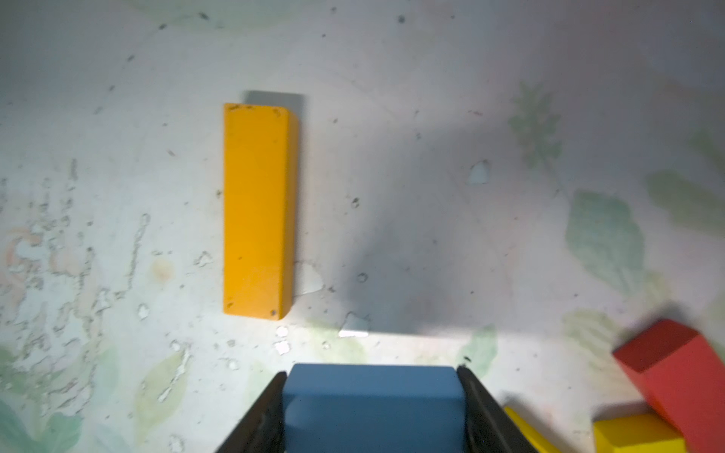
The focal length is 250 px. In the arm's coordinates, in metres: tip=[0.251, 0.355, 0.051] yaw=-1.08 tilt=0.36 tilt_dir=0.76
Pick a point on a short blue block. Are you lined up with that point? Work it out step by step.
Short blue block: pixel (373, 407)
Where the gripper would land: (365, 377)
Offset right in the image ≈ 0.005 m
Offset up in the image ≈ 0.004 m
Image right, in the arm's axes = (cos(yaw), sin(yaw)) = (cos(-1.08), sin(-1.08)) = (0.471, -0.882)
Image up, in the arm's axes = (-sin(yaw), cos(yaw)) = (0.882, 0.471)
Move = offset right × image right + offset up × image up = 0.005 × (0.471, -0.882) + 0.004 × (0.882, 0.471) = (0.006, -0.003) m
Goal = tip + move = (0.251, 0.355) + (0.006, -0.003) = (0.257, 0.352) m
Length of the move = √(0.006² + (-0.003)²) = 0.007 m
Lined up (within 0.02 m)? 0.007 < 0.02, so yes
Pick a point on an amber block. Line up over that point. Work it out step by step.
Amber block: pixel (256, 207)
Where the gripper would land: (365, 377)
Offset right in the image ≈ -0.051 m
Offset up in the image ≈ 0.058 m
Image right, in the arm's axes = (cos(yaw), sin(yaw)) = (cos(-1.08), sin(-1.08)) = (0.471, -0.882)
Image up, in the arm's axes = (-sin(yaw), cos(yaw)) = (0.882, 0.471)
Move = offset right × image right + offset up × image up = -0.051 × (0.471, -0.882) + 0.058 × (0.882, 0.471) = (0.027, 0.072) m
Goal = tip + move = (0.251, 0.355) + (0.027, 0.072) = (0.278, 0.427) m
Length of the move = √(0.027² + 0.072²) = 0.077 m
Lined up already (within 0.02 m)? 0.077 ≥ 0.02, so no
